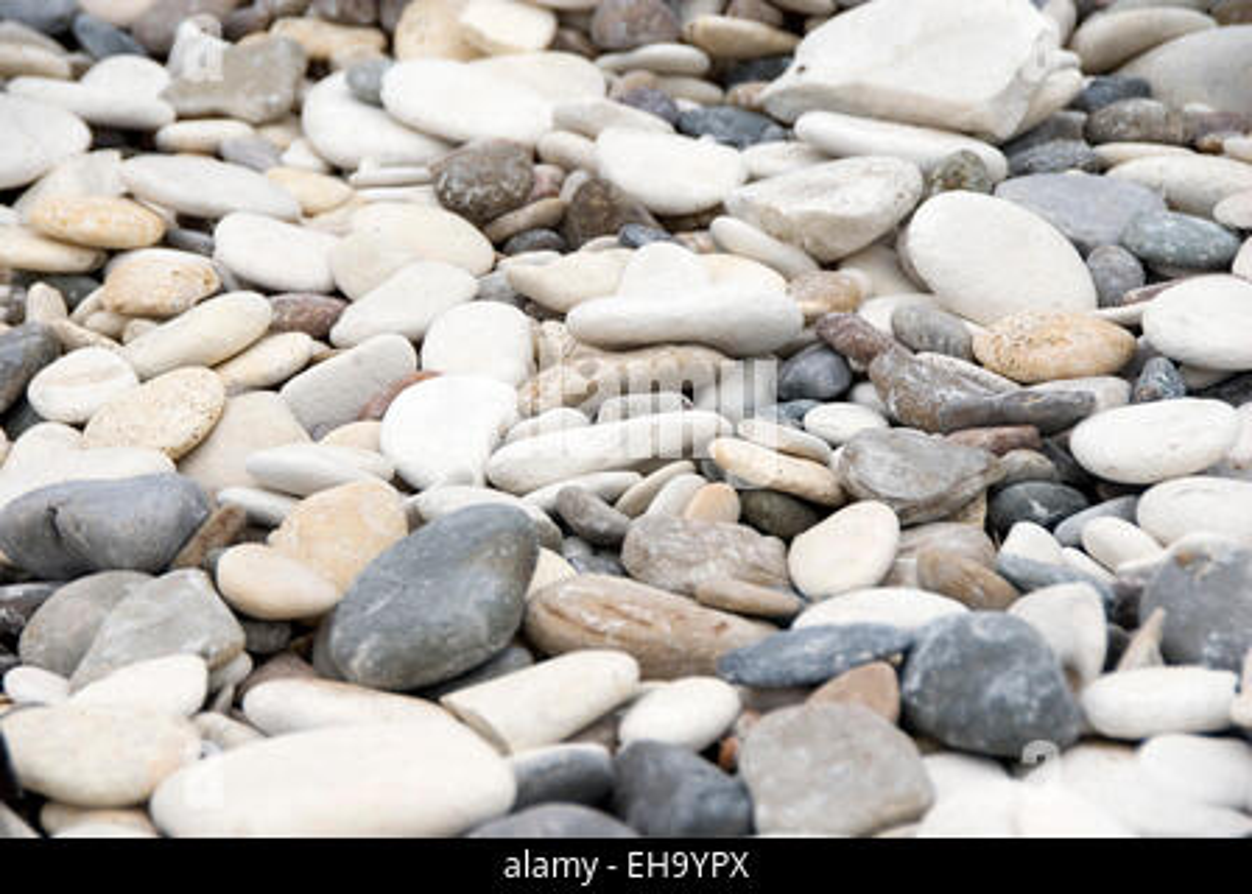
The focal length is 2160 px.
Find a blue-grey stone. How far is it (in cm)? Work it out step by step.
Pixel: (437, 602)
Endpoints: (342, 671), (532, 526)
Apparent size = √((532 - 342)² + (671 - 526)²) = 239 px
Actual size ≈ 5.7 cm
Distance = focal length × actual size / apparent size = 2160 × 5.7 / 239 = 51.5 cm
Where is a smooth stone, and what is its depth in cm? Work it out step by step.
Pixel: (350, 789)
Endpoints: (152, 803), (510, 772)
Apparent size = √((510 - 152)² + (803 - 772)²) = 359 px
Actual size ≈ 7.7 cm
Distance = focal length × actual size / apparent size = 2160 × 7.7 / 359 = 46.3 cm
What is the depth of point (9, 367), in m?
0.659
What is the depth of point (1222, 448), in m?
0.573
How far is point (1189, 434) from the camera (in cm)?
57.6
